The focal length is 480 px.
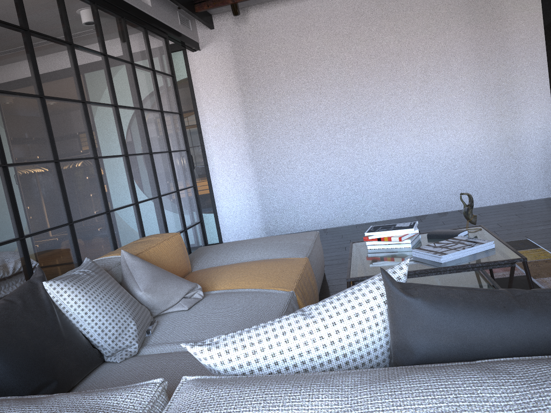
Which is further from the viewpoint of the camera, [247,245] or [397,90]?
[397,90]

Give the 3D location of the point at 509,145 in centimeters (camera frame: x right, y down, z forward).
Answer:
(260, -71, 530)

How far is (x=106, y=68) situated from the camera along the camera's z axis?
3530 millimetres

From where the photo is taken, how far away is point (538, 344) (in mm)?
804

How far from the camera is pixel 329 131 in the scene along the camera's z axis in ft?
18.4

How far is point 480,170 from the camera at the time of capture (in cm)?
539

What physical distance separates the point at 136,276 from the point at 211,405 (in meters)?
1.46

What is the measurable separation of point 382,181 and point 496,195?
4.18 feet

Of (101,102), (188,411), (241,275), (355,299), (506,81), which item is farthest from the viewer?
(506,81)

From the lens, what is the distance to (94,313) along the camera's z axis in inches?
65.8

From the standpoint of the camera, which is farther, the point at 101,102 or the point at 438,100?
the point at 438,100

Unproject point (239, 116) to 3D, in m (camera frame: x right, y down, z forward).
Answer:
(-0.44, -1.13, 5.78)

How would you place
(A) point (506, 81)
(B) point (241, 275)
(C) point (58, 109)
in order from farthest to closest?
(A) point (506, 81), (C) point (58, 109), (B) point (241, 275)

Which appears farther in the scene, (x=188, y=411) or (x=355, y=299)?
(x=355, y=299)

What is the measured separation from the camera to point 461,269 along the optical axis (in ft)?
6.81

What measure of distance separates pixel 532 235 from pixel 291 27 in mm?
3430

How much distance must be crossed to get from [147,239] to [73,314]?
123cm

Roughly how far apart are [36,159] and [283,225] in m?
3.58

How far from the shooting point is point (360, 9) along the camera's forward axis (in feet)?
17.6

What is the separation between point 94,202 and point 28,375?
187cm

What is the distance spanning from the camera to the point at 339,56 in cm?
547

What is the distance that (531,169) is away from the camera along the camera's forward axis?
530cm

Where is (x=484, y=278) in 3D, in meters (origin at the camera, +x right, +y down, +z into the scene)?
(1.08, 0.36, 2.47)
